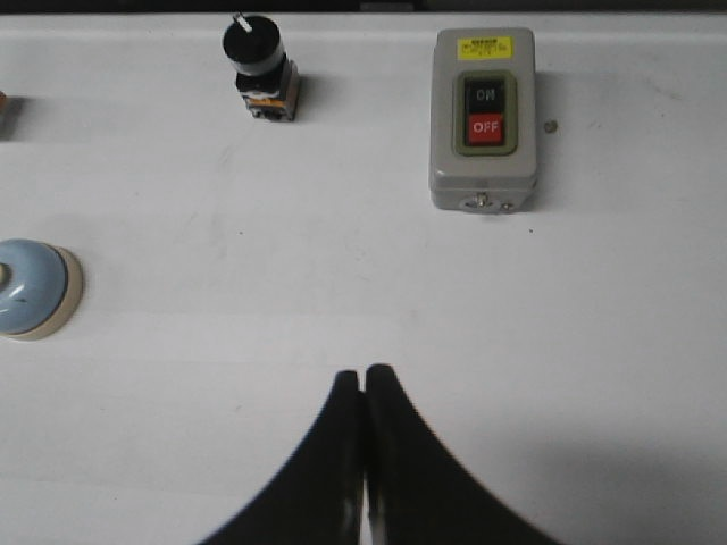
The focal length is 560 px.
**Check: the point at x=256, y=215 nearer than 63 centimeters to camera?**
yes

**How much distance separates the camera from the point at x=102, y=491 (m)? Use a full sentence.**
From the lens, the point at x=102, y=491 is about 0.319 meters away.

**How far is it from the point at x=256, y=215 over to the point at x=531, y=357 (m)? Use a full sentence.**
The actual distance between the point at x=256, y=215 and the point at x=531, y=357 is close to 0.191 meters.

